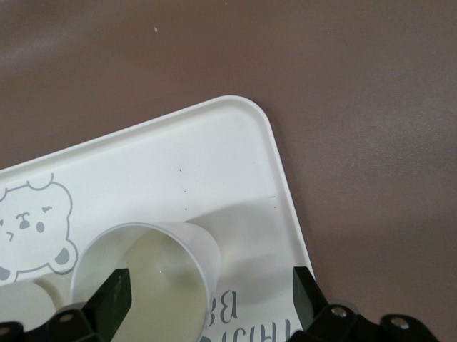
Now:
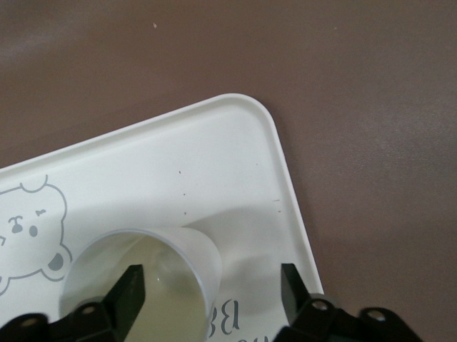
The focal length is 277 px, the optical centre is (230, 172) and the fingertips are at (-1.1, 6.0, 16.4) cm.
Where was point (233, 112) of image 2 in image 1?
[231, 113]
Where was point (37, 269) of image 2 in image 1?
[44, 263]
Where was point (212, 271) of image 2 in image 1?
[212, 263]
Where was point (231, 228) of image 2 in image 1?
[230, 223]
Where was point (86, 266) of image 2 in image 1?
[93, 258]
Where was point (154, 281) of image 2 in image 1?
[156, 274]
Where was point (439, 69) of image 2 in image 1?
[425, 72]
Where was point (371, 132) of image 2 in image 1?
[362, 131]
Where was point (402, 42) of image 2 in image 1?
[390, 46]
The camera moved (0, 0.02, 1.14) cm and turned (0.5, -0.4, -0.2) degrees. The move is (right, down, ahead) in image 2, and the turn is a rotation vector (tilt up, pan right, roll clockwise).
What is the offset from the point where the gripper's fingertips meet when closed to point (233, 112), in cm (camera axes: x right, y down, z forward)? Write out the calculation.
Match in image 1: (231, 113)
Lens distortion: small
Corrected for the turn = (231, 113) rotated by (-0.5, 0.4, 0.2) degrees = (233, 116)
Disparity in y = 116 - 112 = 4 px, too small to triangulate
Depth by eye ≈ 21.1 cm
Right of the camera = (x - centre x) · depth / focal length = (233 - 230) · 21.1 / 277 = 0.2 cm
Down from the camera = (y - centre y) · depth / focal length = (112 - 172) · 21.1 / 277 = -4.6 cm
From the fingertips = (right, down, depth) - fingertips = (0.2, -4.6, 21.1) - (-1.1, 6.0, 16.4) = (1.3, -10.6, 4.7) cm
Would the fingertips close on that exact spot? no
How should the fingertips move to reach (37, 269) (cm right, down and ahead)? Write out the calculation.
Match in image 1: (44, 263)
Lens distortion: small
Corrected for the turn = (44, 263) rotated by (-0.5, 0.4, 0.2) degrees = (46, 265)
Disparity in x = 46 - 37 = 9 px, too small to triangulate
Depth by eye ≈ 23.3 cm
Right of the camera ≈ -16.4 cm
Down from the camera ≈ 8.3 cm
From the fingertips = (right, down, depth) - fingertips = (-16.4, 8.3, 23.3) - (-1.1, 6.0, 16.4) = (-15.3, 2.3, 6.9) cm
Would the fingertips close on that exact spot? no
